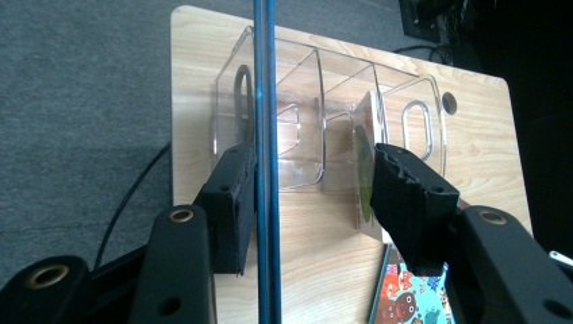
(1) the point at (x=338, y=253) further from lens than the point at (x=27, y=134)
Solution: no
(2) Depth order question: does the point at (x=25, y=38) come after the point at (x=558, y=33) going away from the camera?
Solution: no
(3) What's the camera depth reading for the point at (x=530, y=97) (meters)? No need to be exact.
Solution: Roughly 1.31 meters.
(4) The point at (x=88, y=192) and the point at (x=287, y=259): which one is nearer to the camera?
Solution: I'd say the point at (x=287, y=259).
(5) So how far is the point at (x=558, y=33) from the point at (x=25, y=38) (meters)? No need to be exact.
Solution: It's about 1.95 meters.
